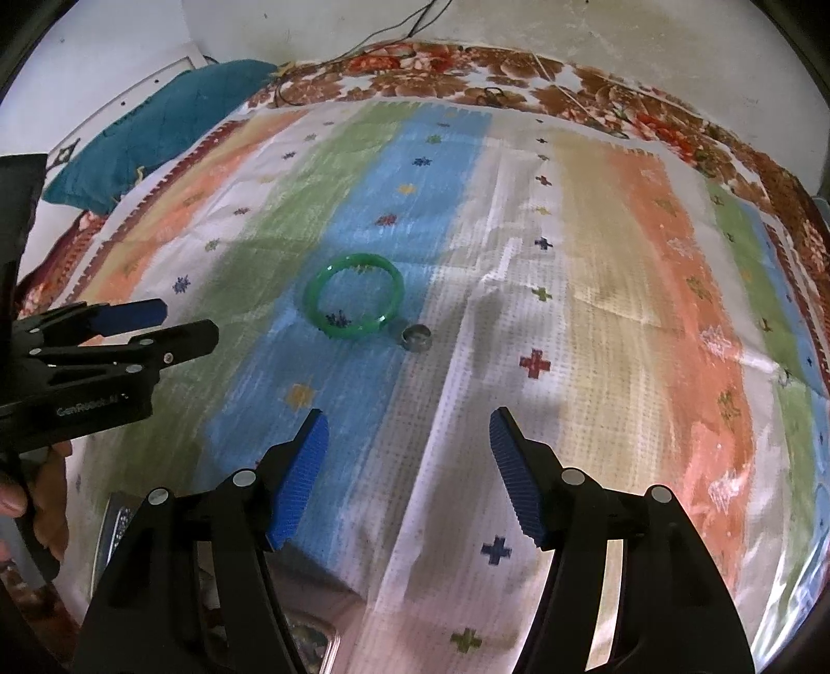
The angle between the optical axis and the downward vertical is 31°.
